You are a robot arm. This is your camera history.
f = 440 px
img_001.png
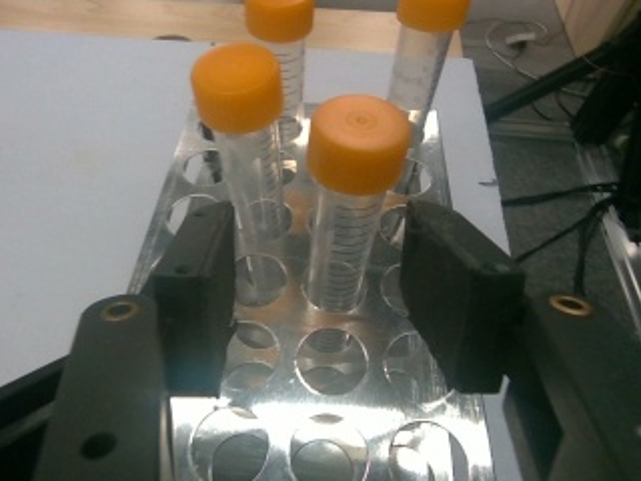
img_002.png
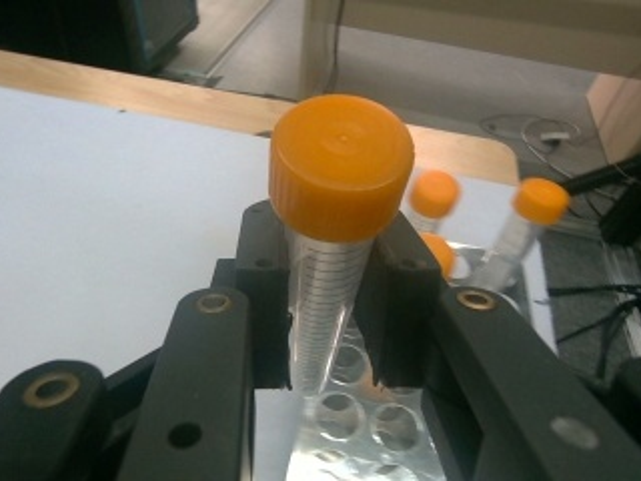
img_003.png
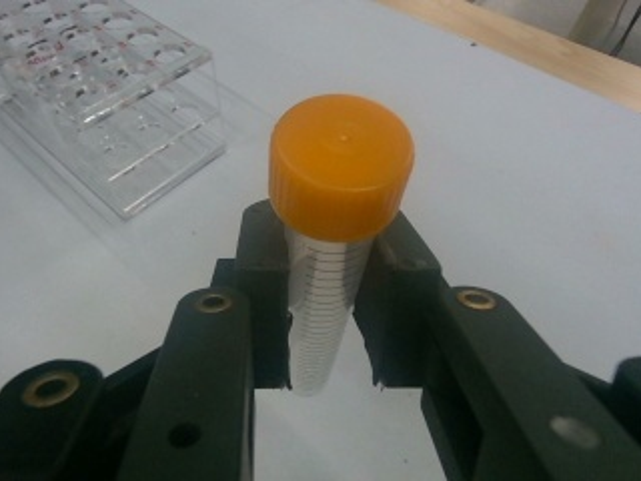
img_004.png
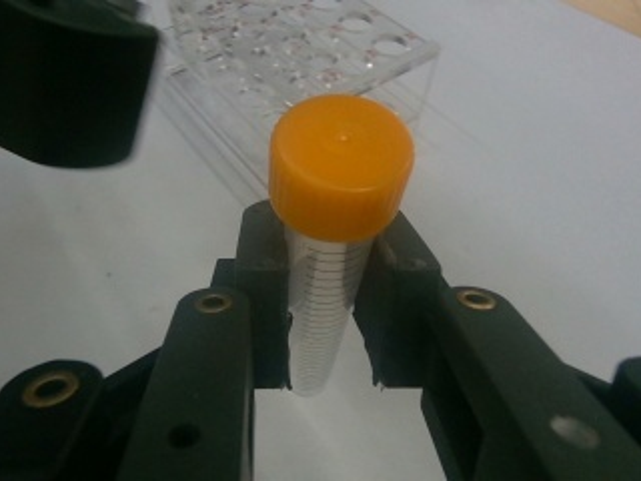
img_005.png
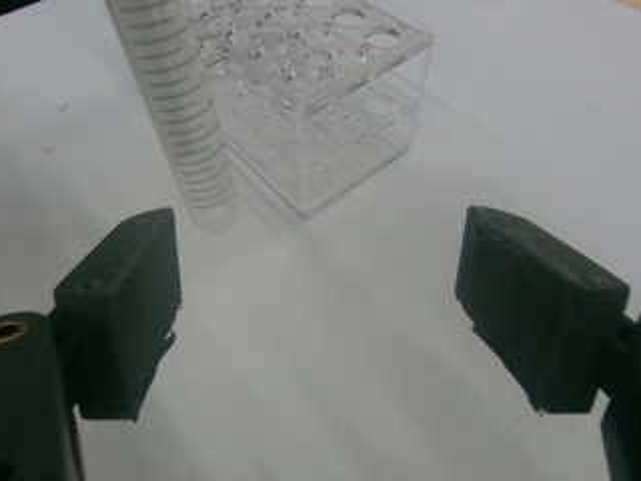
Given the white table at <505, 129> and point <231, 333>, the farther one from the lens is the white table at <505, 129>.
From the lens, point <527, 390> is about 0.083 m away.
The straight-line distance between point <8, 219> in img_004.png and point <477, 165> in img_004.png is 0.265 m.
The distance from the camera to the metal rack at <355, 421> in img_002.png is 0.176 m.
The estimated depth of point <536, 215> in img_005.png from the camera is 0.236 m.
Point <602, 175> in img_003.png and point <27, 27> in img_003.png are 0.361 m apart.
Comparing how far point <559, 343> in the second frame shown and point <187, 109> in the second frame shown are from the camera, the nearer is point <187, 109> in the second frame shown.
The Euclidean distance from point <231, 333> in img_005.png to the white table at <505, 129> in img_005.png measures 0.202 m.
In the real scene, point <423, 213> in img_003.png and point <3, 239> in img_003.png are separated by 0.243 m, point to point.
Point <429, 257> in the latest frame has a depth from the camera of 0.222 m.
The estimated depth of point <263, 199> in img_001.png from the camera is 0.125 m.
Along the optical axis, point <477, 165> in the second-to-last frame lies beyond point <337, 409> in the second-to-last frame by 0.081 m.
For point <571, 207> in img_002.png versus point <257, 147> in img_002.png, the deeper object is point <571, 207> in img_002.png.
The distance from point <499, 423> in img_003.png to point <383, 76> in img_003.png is 0.323 m.
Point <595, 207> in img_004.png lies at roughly 0.250 m from the camera.
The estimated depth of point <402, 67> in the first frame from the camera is 0.151 m.
